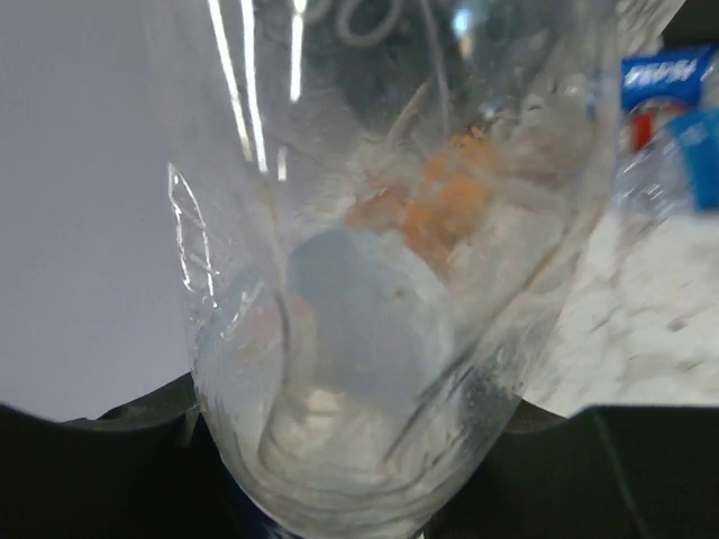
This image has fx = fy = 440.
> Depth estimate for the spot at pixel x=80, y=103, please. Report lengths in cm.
Depth: 56.0 centimeters.
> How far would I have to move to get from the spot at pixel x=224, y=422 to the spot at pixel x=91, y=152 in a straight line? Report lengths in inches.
Roughly 24.7 inches.
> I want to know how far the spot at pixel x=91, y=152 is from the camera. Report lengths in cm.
58.0 centimeters.
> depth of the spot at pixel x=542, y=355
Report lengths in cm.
Roughly 40.1 centimeters from the viewpoint.
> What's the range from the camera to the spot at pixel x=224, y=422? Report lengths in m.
0.085 meters or so.
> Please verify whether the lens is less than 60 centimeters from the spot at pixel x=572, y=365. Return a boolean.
True
